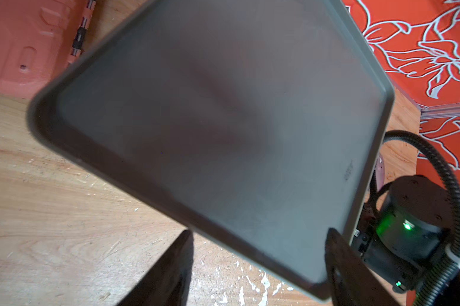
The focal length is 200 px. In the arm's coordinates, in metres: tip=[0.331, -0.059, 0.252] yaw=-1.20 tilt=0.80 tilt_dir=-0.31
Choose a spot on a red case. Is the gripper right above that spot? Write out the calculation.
Red case: pixel (33, 5)
Where the gripper would land: (233, 223)
Gap right in the image ≈ -0.138 m
Gap up in the image ≈ 0.167 m
Image right, in the arm's axes = (cos(yaw), sin(yaw)) = (cos(-1.20), sin(-1.20)) = (0.362, -0.932)
Image up, in the arm's axes = (-sin(yaw), cos(yaw)) = (0.932, 0.362)
Move = gap right × image right + gap up × image up = -0.138 × (0.362, -0.932) + 0.167 × (0.932, 0.362) = (0.106, 0.189) m
Goal = tip + move = (0.331, -0.059) + (0.106, 0.189) = (0.437, 0.130) m
Length of the move = √(0.106² + 0.189²) = 0.217 m
Lined up (within 0.02 m)? 0.217 ≥ 0.02, so no
